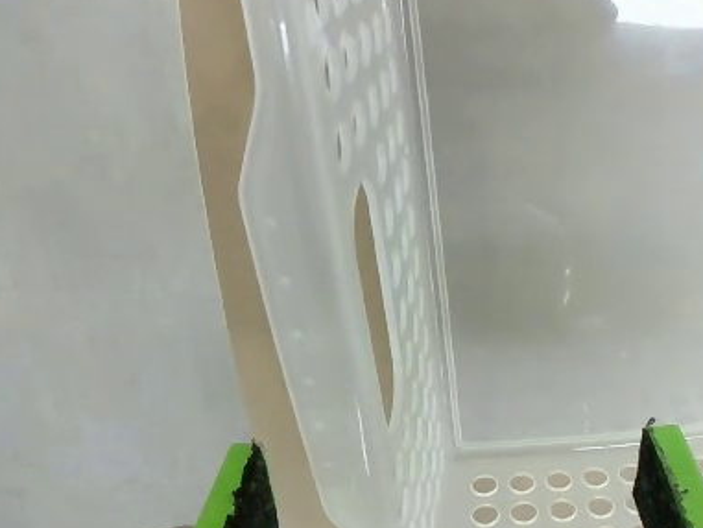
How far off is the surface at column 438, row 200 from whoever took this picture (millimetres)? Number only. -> 173
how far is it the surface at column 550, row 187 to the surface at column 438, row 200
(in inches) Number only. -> 1.2
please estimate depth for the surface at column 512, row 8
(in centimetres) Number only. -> 14.6
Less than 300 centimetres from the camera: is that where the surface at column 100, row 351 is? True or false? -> true
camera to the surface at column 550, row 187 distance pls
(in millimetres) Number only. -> 166
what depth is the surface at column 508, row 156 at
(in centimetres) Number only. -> 16.4
